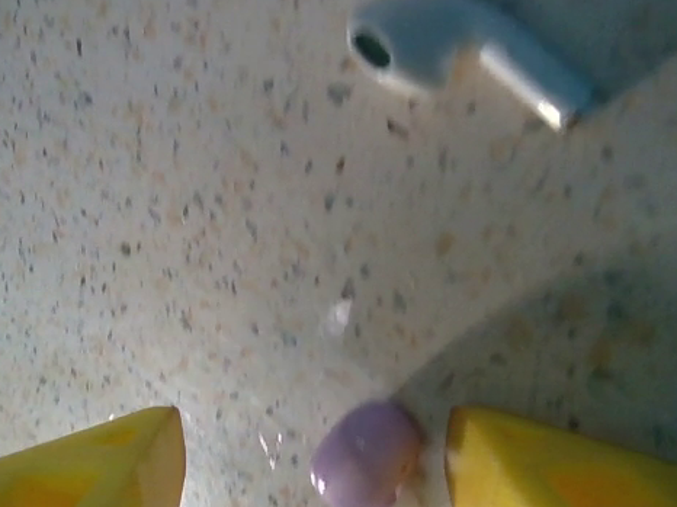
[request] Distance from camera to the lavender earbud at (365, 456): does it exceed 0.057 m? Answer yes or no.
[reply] Yes.
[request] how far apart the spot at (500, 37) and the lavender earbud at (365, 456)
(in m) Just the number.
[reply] 0.069
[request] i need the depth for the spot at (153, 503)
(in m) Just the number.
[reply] 0.077
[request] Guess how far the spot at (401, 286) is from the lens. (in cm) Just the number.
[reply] 9.6
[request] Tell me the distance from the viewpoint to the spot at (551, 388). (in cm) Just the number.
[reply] 8.6
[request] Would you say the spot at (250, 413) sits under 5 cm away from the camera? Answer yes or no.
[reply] No.
